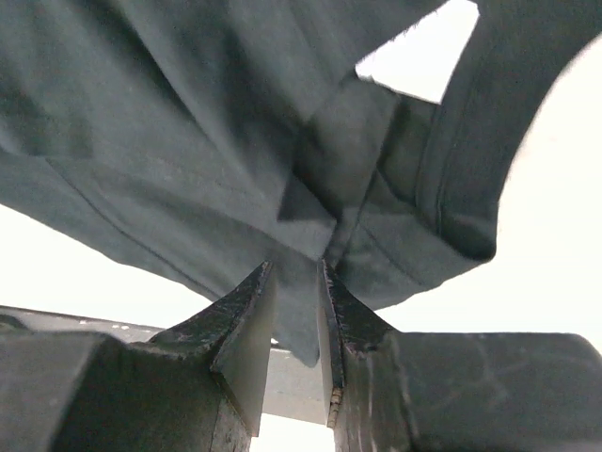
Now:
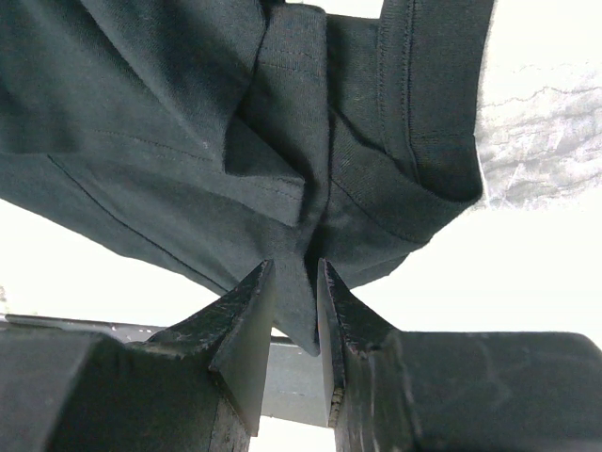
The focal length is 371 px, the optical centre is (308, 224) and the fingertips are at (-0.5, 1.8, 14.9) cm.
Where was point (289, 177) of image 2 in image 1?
[321, 217]
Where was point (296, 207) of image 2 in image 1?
[323, 244]
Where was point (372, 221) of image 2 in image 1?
[391, 262]
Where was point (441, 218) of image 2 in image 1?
[454, 269]
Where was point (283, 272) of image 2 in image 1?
[301, 301]
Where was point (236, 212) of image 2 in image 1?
[257, 239]
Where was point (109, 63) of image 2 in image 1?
[152, 93]
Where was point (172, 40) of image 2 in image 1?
[234, 87]
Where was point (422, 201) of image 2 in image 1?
[440, 253]
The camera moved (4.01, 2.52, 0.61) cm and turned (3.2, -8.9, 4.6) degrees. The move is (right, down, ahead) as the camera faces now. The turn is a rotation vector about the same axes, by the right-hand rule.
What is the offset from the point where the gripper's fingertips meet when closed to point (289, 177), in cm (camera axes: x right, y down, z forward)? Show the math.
Same point in image 1: (321, 217)
Lens distortion: small
Corrected for the turn = (321, 217) rotated by (-3.2, 8.9, -4.6) degrees = (380, 234)
Disparity in x = 380 - 289 = 91 px
Pixels from centre = 380 - 308 = 72 px
Depth = (focal length · move right - pixels from centre · move ahead) / disparity = (371 · 4.01 - 72 · 0.61) / 91 = (1487.71 - 43.92) / 91 = 1443.79 / 91 = 15.9 cm
Right of the camera = (x - centre x) · depth / focal length = (289 - 308) · 15.9 / 371 = -0.8 cm
Down from the camera = (y - centre y) · depth / focal length = (177 - 224) · 15.9 / 371 = -2.0 cm
From the fingertips = (right, down, depth) - fingertips = (-0.8, -2.0, 15.9) - (-0.5, 1.8, 14.9) = (-0.3, -3.8, 1.0) cm
Would closing now pinch that exact spot? no
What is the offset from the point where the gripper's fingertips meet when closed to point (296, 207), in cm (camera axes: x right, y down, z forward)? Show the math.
Same point in image 1: (323, 244)
Lens distortion: small
Corrected for the turn = (323, 244) rotated by (-3.2, 8.9, -4.6) degrees = (384, 262)
Disparity in x = 384 - 296 = 88 px
Pixels from centre = 384 - 308 = 76 px
Depth = (focal length · move right - pixels from centre · move ahead) / disparity = (371 · 4.01 - 76 · 0.61) / 88 = (1487.71 - 46.36) / 88 = 1441.35 / 88 = 16.4 cm
Right of the camera = (x - centre x) · depth / focal length = (296 - 308) · 16.4 / 371 = -0.5 cm
Down from the camera = (y - centre y) · depth / focal length = (207 - 224) · 16.4 / 371 = -0.8 cm
From the fingertips = (right, down, depth) - fingertips = (-0.5, -0.8, 16.4) - (-0.5, 1.8, 14.9) = (0.0, -2.6, 1.5) cm
Would closing now pinch that exact spot? no
